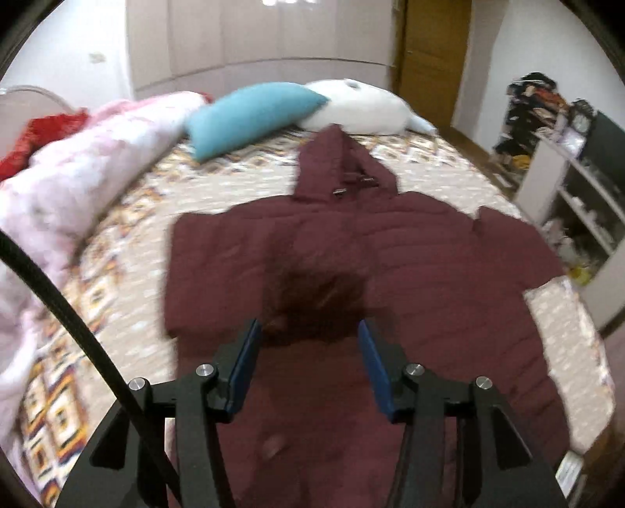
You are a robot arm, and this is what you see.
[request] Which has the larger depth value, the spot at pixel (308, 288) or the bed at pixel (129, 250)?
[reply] bed at pixel (129, 250)
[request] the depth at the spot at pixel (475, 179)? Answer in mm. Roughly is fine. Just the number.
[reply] 563
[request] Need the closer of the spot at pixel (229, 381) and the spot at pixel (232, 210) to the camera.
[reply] spot at pixel (229, 381)
